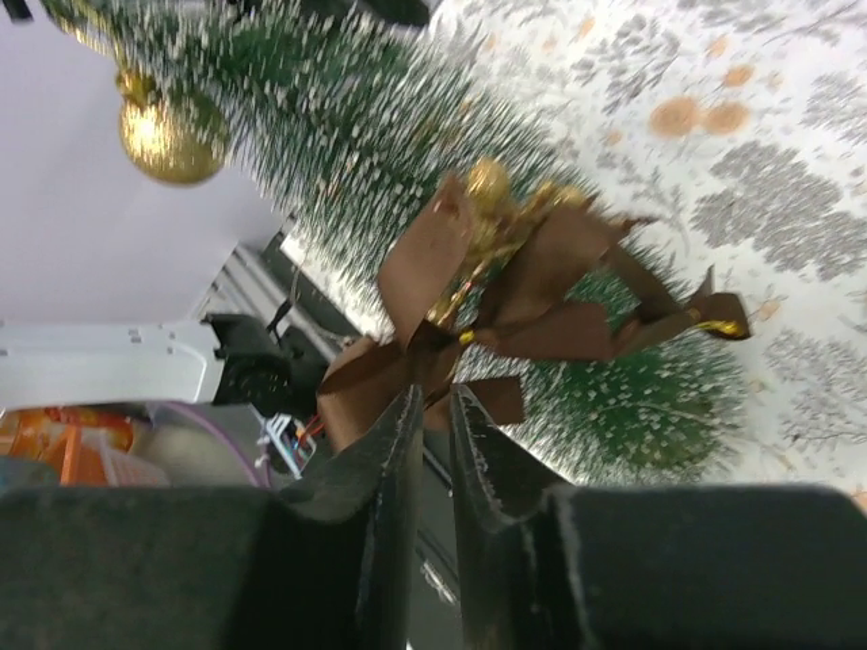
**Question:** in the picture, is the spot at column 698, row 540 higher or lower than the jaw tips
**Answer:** lower

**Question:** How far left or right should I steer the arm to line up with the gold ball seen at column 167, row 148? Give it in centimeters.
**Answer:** left by 9.4 centimeters

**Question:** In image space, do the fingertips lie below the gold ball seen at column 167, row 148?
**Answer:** yes

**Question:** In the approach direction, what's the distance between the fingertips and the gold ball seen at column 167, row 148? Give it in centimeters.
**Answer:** 8.9 centimeters

